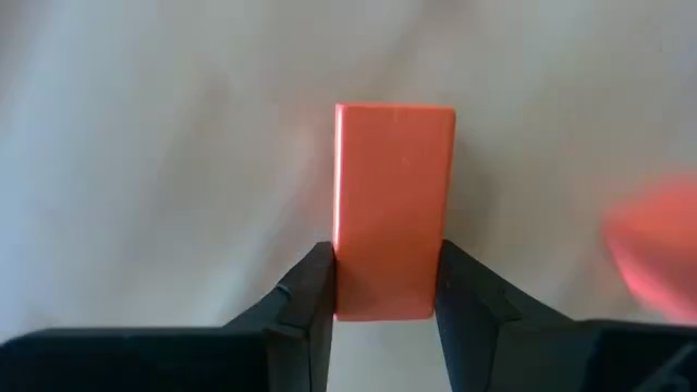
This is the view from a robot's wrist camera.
I need the width of the red-orange bar. Roughly is fine. Tell me briefly. About 3 cm, judging by the image.
Give me the longest visible dimension of the red-orange bar. Roughly is fine. Tell me briefly. Best guess, 6 cm.
From the camera, how far is the red-orange bar? Roughly is fine. Tell me briefly. Roughly 9 cm.
